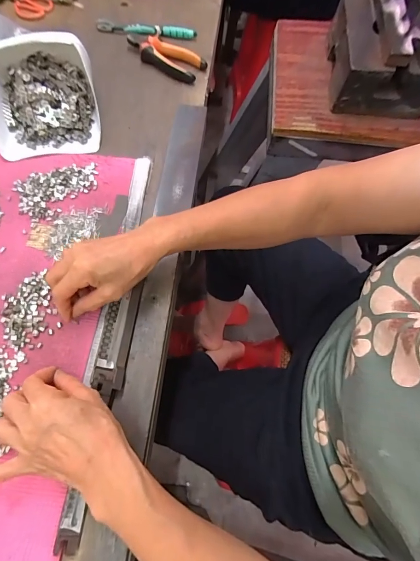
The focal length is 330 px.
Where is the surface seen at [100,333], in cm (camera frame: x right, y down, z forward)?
(-12.7, 5.9, 37.1)

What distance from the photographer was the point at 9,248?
0.397 meters

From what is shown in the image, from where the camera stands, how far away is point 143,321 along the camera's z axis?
39.1cm

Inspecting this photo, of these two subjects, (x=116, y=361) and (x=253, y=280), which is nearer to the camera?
(x=116, y=361)

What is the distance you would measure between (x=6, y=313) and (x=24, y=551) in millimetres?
226

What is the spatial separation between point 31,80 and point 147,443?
50.5cm

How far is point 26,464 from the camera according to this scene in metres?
0.276

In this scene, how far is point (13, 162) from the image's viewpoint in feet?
1.447

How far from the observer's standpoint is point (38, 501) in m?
0.310

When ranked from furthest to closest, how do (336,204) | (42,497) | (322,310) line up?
(322,310) > (336,204) > (42,497)

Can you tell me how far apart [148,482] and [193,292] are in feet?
2.597

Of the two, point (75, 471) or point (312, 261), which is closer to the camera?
point (75, 471)

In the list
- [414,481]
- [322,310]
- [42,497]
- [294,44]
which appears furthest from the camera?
[294,44]

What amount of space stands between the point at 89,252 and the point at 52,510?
244 mm

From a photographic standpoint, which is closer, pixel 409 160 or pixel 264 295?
pixel 409 160

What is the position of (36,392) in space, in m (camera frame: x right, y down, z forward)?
(-0.155, 0.097, 0.283)

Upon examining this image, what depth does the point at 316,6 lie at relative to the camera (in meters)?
1.035

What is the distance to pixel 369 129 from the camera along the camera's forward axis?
1.877ft

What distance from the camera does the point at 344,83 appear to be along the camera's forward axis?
53.5 centimetres

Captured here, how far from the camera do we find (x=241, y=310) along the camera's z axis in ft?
3.668

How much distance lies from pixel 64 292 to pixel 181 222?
0.465 ft

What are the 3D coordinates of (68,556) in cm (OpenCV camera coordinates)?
(-13.1, 24.9, 30.7)

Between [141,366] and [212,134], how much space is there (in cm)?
122.5
